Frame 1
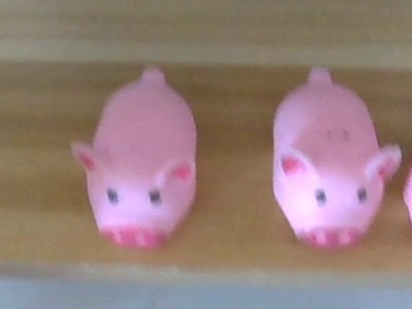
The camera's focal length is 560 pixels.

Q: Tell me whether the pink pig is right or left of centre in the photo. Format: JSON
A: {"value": "left"}
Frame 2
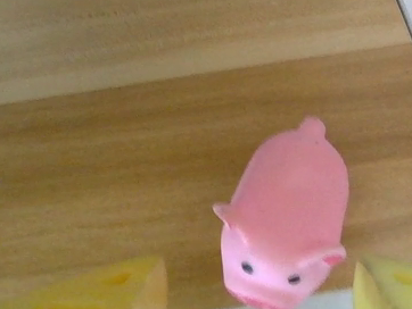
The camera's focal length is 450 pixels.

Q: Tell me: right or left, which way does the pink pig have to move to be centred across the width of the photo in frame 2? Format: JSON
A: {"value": "left"}
